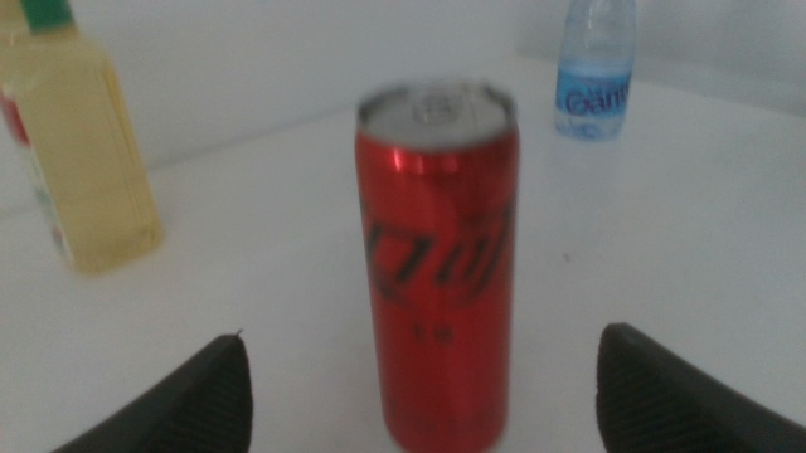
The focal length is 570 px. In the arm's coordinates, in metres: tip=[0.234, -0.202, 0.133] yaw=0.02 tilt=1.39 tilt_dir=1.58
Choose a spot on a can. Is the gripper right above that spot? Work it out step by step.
Can: at (437, 264)
Where the gripper would land: below the picture
Gap right in the picture: about 0.008 m
Gap up in the picture: about 0.068 m
Picture right, in the arm's axes = (cos(yaw), sin(yaw)) = (cos(0.02), sin(0.02)) = (1.000, 0.020)
Picture up, in the arm's axes = (-sin(yaw), cos(yaw)) = (-0.020, 1.000)
Move = gap right * picture right + gap up * picture up = 0.008 * (1.000, 0.020) + 0.068 * (-0.020, 1.000) = (0.007, 0.068) m
Goal = tip + move = (0.234, -0.202) + (0.007, 0.068) = (0.241, -0.134) m
Length of the move = sqrt(0.007^2 + 0.068^2) = 0.068 m
Lined up (within 0.02 m)? 0.068 >= 0.02, so no
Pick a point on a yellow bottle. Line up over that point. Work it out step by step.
Yellow bottle: at (82, 151)
Where the gripper would land: below the picture
Gap right in the picture: about -0.189 m
Gap up in the picture: about 0.223 m
Picture right, in the arm's axes = (cos(yaw), sin(yaw)) = (cos(0.02), sin(0.02)) = (1.000, 0.020)
Picture up, in the arm's axes = (-sin(yaw), cos(yaw)) = (-0.020, 1.000)
Move = gap right * picture right + gap up * picture up = -0.189 * (1.000, 0.020) + 0.223 * (-0.020, 1.000) = (-0.193, 0.219) m
Goal = tip + move = (0.234, -0.202) + (-0.193, 0.219) = (0.041, 0.017) m
Length of the move = sqrt((-0.193)^2 + 0.219^2) = 0.292 m
Lined up before moving (within 0.02 m)? 0.292 >= 0.02, so no
